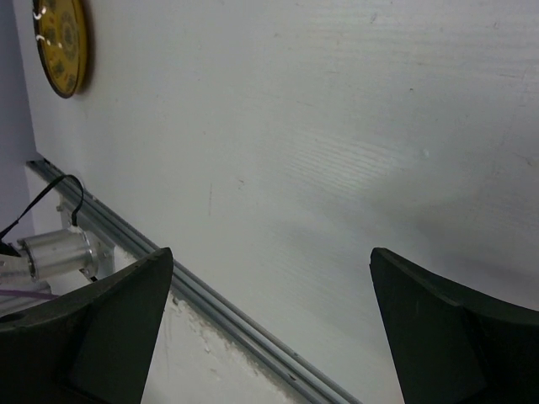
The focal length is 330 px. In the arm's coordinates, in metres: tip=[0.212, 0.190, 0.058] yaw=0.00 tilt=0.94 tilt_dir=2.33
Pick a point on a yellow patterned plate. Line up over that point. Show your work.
Yellow patterned plate: at (59, 18)
Where the gripper would land: (347, 224)
Gap right in the picture ≈ -0.396 m
Gap up in the picture ≈ 0.194 m
Picture right, in the arm's axes = (cos(yaw), sin(yaw)) = (cos(0.00), sin(0.00)) = (1.000, 0.000)
Picture up, in the arm's axes = (-sin(yaw), cos(yaw)) = (0.000, 1.000)
Move = gap right * picture right + gap up * picture up = -0.396 * (1.000, 0.000) + 0.194 * (0.000, 1.000) = (-0.396, 0.194) m
New position = tip + move = (0.212, 0.190) + (-0.396, 0.194) = (-0.184, 0.384) m
Length of the move = sqrt((-0.396)^2 + 0.194^2) = 0.441 m
Lined up before the move (within 0.02 m)? 0.441 >= 0.02, so no
